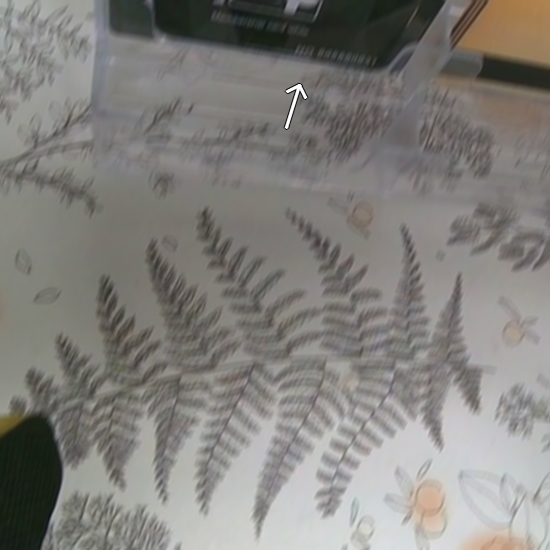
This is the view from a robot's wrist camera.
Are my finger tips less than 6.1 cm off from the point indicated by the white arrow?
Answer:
nope
